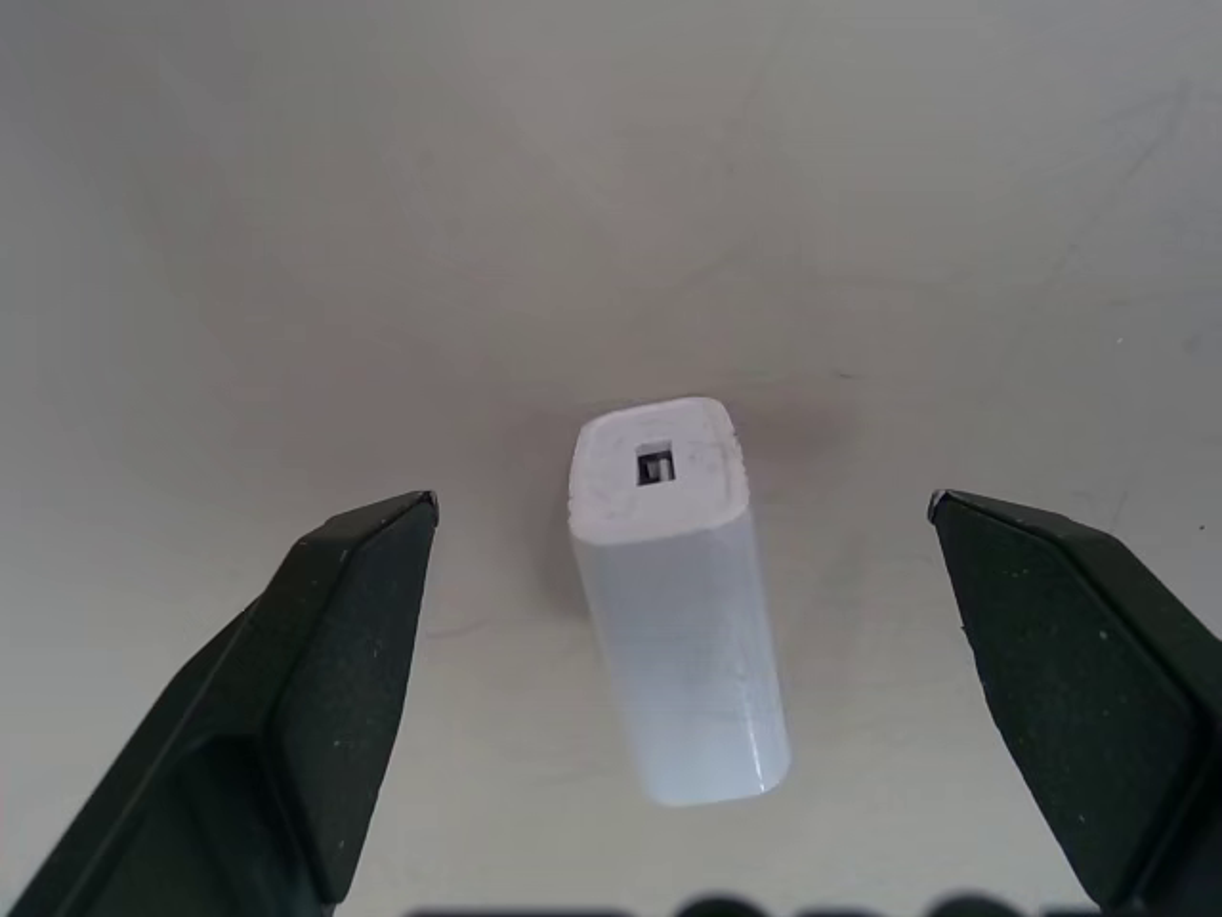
**Question:** will need to grip the white charger at pixel (673, 595), how wide is it
**Answer:** approximately 2.2 cm

**Question:** how big is the white charger at pixel (673, 595) lengthwise
**Answer:** approximately 5.9 cm

**Question:** Depth of the white charger at pixel (673, 595) from the viewer?
**Answer:** approximately 9.5 cm

